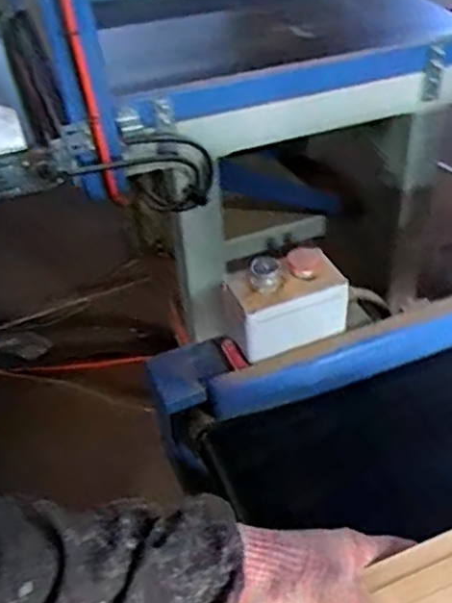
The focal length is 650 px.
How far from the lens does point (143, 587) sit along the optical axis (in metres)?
0.444

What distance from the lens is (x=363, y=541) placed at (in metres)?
0.531

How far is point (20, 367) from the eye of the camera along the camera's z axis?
6.649 feet

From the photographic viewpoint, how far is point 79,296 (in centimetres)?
232.8

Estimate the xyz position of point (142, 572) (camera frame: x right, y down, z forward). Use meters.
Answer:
(-0.055, 0.183, 0.444)

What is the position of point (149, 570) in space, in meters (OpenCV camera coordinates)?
(-0.051, 0.182, 0.445)

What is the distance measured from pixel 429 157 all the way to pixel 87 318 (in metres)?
1.153

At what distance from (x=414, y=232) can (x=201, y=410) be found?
1.118 metres

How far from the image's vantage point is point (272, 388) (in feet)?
2.428

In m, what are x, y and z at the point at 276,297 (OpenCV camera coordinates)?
(0.056, -0.004, 0.710)

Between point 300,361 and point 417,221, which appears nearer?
point 300,361

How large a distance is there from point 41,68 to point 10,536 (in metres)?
1.810

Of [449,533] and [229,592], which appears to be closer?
[229,592]

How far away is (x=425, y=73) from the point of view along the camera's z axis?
1430mm

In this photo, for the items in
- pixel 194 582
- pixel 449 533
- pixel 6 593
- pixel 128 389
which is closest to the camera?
pixel 6 593

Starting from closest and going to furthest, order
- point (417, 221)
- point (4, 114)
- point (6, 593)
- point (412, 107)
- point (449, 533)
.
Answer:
point (6, 593) < point (449, 533) < point (4, 114) < point (412, 107) < point (417, 221)

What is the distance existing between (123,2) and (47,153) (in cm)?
83.1

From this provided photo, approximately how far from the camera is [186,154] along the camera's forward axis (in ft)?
4.406

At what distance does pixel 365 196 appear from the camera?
2014mm

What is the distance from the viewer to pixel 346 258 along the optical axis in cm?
208.6

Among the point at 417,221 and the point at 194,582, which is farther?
the point at 417,221

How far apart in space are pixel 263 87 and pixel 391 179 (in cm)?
56.0

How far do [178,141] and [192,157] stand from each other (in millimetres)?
52
